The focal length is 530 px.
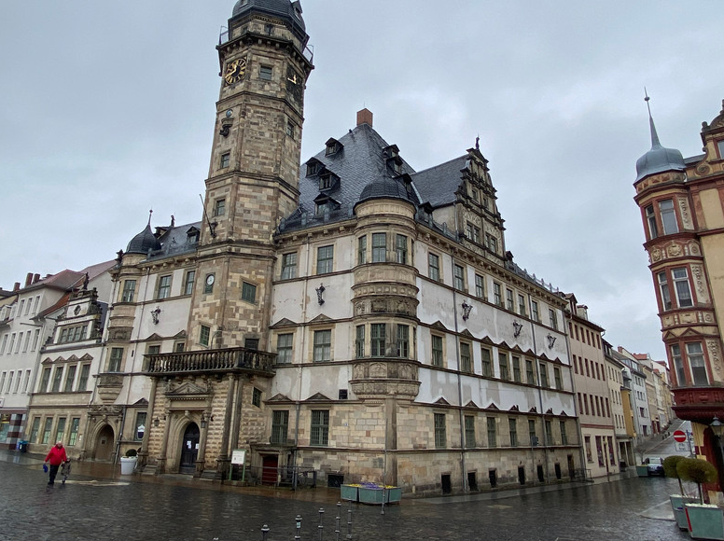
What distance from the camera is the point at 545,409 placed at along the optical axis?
38890 millimetres

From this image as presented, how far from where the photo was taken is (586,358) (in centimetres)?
5014

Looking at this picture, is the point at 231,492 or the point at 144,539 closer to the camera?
the point at 144,539

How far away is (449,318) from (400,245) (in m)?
5.71

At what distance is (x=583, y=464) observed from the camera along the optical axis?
42.4m

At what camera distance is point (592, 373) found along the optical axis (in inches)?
2014

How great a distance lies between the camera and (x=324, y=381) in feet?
91.3

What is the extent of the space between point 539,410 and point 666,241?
18.3 metres

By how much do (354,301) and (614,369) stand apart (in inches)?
2019

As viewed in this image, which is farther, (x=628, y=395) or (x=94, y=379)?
(x=628, y=395)

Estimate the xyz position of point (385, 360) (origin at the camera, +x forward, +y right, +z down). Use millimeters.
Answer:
(25679, 1115, 4254)

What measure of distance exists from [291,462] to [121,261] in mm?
20804

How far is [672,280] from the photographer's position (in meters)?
23.2

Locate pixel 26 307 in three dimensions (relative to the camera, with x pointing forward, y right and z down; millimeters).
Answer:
(51151, -32409, 3513)

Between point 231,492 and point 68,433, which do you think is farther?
point 68,433

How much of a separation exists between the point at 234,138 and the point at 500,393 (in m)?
23.3

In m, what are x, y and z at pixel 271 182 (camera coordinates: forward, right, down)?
(32.97, -5.64, -5.53)

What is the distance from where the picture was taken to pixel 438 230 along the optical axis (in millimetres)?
30895

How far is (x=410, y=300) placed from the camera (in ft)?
88.4

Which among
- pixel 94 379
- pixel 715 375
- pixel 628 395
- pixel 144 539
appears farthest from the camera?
pixel 628 395

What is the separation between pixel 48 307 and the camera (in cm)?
4908

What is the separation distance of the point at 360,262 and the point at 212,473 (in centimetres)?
1299

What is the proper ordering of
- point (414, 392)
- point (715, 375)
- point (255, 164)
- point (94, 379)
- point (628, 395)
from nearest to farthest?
1. point (715, 375)
2. point (414, 392)
3. point (255, 164)
4. point (94, 379)
5. point (628, 395)
